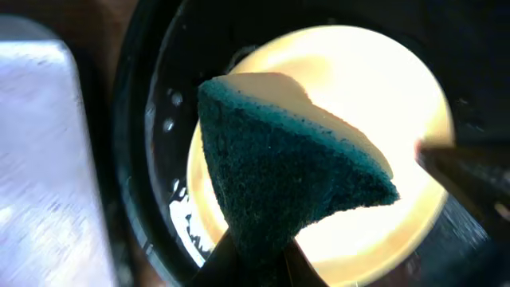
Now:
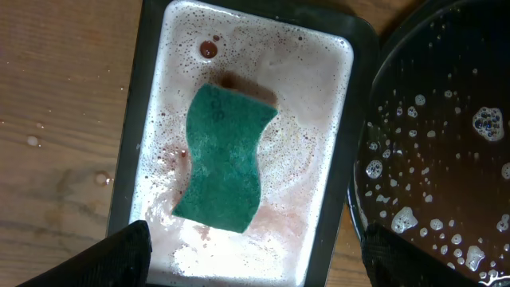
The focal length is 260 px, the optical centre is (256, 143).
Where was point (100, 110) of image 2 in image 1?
out of view
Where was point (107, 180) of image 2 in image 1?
out of view
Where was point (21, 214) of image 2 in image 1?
out of view
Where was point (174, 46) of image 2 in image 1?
out of view
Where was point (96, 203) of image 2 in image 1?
out of view
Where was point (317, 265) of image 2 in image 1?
out of view
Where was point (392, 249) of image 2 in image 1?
on the gripper
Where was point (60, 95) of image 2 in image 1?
out of view
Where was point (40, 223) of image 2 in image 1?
out of view
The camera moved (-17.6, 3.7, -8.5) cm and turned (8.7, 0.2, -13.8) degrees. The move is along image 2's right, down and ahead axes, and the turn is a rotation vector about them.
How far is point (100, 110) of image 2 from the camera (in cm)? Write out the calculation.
Same point in image 1: out of view, so can't triangulate
Depth by eye ≈ 22.7 cm
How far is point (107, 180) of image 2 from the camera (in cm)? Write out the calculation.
Same point in image 1: out of view, so can't triangulate
Depth by eye ≈ 23.4 cm
